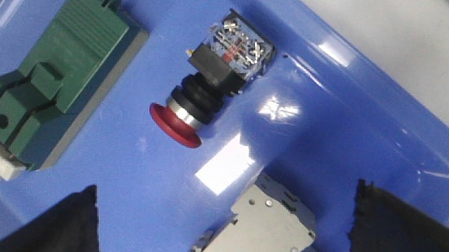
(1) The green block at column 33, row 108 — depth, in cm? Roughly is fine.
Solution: Approx. 24 centimeters.
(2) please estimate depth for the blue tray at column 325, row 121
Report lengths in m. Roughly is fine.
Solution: Approx. 0.24 meters.
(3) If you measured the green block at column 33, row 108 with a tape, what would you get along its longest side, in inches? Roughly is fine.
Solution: Approx. 4 inches.
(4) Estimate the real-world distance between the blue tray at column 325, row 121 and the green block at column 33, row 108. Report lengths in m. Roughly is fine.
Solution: Approx. 0.17 meters.
